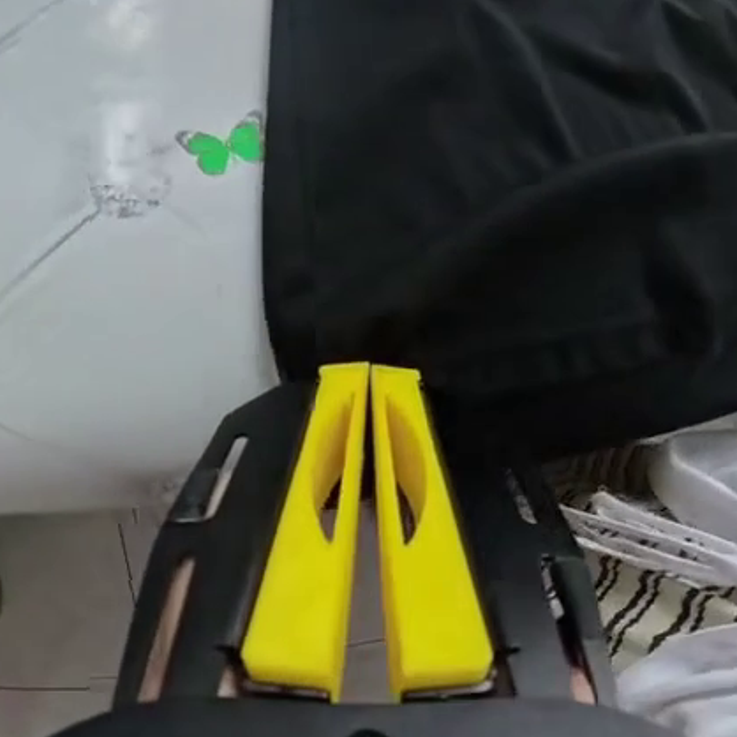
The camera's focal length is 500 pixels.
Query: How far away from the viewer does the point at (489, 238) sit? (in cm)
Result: Roughly 20.6 centimeters.
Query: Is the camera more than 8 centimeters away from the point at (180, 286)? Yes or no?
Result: Yes.
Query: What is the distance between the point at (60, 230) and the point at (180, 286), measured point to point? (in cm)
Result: Roughly 5.8 centimeters.
